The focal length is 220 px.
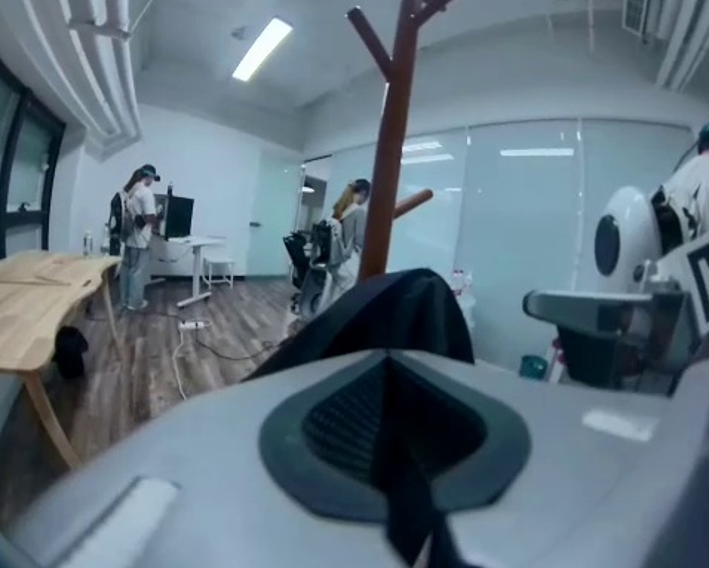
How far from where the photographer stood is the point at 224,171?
10.500 ft

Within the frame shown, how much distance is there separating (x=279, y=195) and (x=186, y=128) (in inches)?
78.00

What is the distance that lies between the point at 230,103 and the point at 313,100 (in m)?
1.524

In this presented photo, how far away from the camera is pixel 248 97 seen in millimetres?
2961

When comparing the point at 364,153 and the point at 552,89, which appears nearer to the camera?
the point at 552,89

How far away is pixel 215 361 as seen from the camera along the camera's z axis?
175.8 cm

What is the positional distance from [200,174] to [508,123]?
4.290m

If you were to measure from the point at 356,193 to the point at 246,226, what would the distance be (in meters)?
2.739

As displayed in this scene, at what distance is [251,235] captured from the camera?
151.17 inches

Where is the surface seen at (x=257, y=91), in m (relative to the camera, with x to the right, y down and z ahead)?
(-1.869, -3.351, 3.001)

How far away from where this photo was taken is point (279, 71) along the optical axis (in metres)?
2.545

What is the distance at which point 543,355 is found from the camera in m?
1.644

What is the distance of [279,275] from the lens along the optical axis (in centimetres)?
441.5

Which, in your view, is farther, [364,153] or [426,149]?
[364,153]

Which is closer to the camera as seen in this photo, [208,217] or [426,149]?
[426,149]

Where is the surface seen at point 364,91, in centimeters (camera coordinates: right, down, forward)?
(8.1, -309.9, 281.6)

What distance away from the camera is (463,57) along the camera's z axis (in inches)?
67.42

